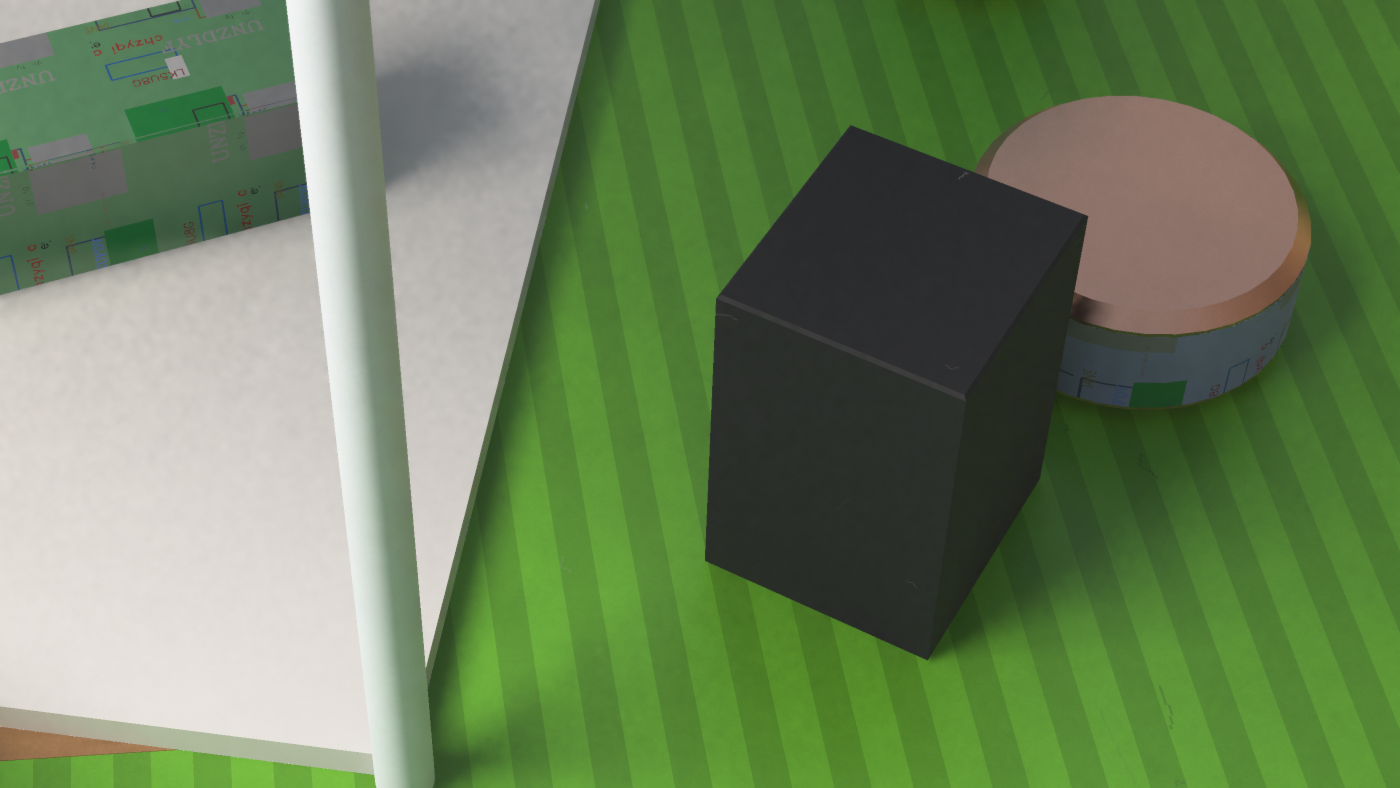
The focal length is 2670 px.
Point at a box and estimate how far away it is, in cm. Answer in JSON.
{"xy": [887, 386], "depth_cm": 55.1}
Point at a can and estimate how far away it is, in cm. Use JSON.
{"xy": [1163, 246], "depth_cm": 65.1}
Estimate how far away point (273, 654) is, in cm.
59.4
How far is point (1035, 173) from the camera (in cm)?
66.7
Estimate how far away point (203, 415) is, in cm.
64.2
